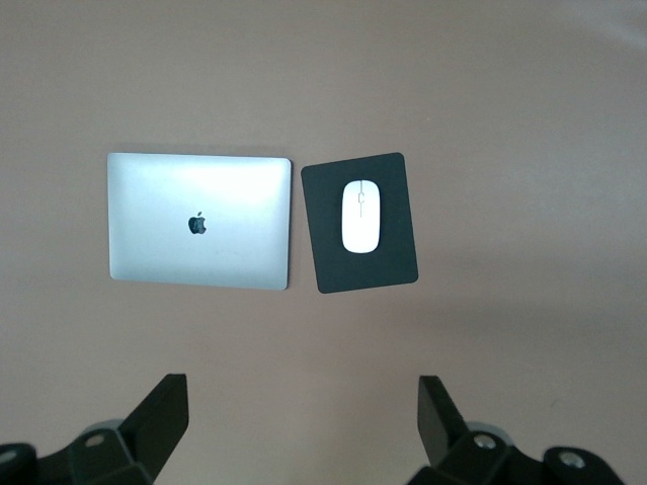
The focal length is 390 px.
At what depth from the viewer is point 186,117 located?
2.076 feet

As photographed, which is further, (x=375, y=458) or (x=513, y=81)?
(x=375, y=458)

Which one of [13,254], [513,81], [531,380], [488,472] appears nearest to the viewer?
[488,472]

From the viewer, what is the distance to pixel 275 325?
0.658m

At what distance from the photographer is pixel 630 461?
638 mm

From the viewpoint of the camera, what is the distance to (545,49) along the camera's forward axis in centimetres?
58.3

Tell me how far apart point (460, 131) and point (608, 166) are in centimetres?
23.2

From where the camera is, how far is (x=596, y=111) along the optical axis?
587 mm

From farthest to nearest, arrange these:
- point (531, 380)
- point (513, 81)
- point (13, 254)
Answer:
point (13, 254) → point (531, 380) → point (513, 81)

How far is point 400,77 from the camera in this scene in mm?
602

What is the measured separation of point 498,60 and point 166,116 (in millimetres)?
525

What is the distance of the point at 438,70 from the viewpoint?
59.7 centimetres

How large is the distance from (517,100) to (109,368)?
80.9cm

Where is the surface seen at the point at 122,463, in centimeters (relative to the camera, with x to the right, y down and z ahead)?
(-4.8, 5.3, 9.3)

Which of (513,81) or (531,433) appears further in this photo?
(531,433)

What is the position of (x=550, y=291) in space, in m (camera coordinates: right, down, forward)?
(0.363, 0.078, 0.619)

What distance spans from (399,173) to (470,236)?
0.150 meters

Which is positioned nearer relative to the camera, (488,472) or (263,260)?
(488,472)

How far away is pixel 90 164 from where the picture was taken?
653 millimetres

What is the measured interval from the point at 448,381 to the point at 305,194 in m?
0.388

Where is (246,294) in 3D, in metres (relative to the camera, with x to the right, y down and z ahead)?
(-0.128, 0.086, 0.656)

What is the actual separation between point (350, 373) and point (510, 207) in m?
0.373

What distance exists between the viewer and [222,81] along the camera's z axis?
623 mm
